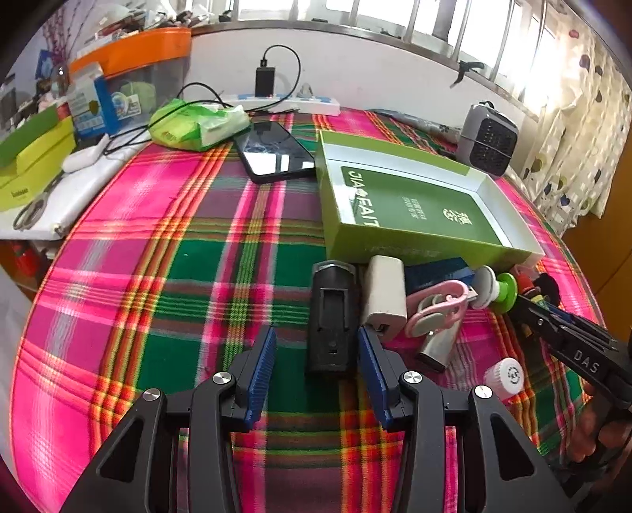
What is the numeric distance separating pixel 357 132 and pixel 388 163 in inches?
5.97

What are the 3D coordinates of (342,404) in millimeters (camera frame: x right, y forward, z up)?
(14, 111, -70)

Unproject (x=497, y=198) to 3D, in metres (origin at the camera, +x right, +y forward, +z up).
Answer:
(0.240, 0.246, 0.093)

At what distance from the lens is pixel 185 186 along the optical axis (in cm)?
20.9

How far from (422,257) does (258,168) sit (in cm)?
17.5

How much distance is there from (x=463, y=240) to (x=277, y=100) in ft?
1.392

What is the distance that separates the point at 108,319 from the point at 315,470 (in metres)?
0.154

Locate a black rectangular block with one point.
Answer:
[331, 315]

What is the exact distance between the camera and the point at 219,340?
0.125 metres

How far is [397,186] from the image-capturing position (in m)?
0.240

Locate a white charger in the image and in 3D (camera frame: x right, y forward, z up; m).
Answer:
(385,294), at (0.036, 0.122, -0.013)

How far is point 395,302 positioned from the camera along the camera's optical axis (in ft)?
0.391

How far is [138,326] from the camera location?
0.119 m

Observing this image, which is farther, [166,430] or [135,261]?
[135,261]

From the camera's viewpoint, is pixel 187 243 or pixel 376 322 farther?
pixel 187 243

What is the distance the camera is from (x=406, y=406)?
0.219 feet

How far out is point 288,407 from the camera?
0.351 feet

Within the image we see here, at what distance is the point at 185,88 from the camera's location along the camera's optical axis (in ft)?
1.407

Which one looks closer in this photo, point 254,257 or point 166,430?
point 166,430

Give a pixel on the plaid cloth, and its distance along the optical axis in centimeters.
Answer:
(158, 276), 14.3 centimeters
